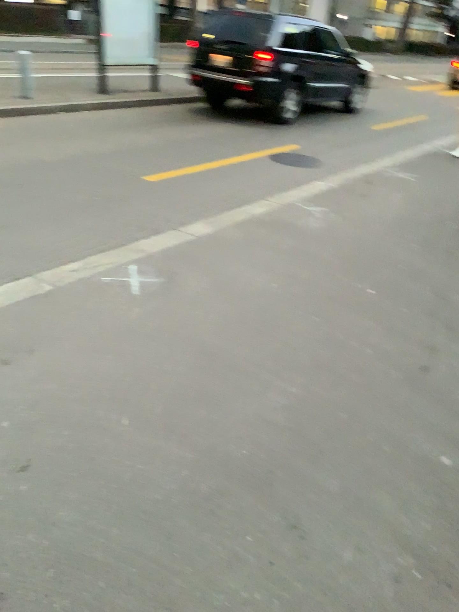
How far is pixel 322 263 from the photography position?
3.55m

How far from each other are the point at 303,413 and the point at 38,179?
13.1ft

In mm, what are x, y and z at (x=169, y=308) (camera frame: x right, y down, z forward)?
(-328, 50, 2828)

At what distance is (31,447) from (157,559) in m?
0.66

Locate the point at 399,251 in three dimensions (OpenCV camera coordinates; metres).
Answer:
(1.32, -0.37, 3.93)

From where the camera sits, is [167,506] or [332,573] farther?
[167,506]

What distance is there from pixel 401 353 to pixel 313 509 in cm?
118

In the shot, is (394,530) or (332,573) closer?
(332,573)

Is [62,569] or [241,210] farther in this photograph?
[241,210]

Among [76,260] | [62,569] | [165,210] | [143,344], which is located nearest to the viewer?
[62,569]

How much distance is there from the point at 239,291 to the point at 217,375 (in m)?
0.88

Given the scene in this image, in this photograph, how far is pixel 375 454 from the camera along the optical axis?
6.24 feet

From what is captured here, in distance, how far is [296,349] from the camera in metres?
2.54

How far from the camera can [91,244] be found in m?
3.79

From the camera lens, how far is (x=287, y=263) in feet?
11.5

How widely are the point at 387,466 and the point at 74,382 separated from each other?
131 centimetres

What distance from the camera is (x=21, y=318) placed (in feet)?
8.61

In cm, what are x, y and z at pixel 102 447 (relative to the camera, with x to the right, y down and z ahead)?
(-46, 54, 185)

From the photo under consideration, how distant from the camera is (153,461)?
1.81m

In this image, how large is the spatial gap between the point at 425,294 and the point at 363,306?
21.8 inches

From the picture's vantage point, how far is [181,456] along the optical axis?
183 centimetres

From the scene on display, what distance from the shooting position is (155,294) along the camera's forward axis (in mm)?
2973

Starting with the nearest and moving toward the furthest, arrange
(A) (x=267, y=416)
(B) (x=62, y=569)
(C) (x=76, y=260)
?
(B) (x=62, y=569) < (A) (x=267, y=416) < (C) (x=76, y=260)
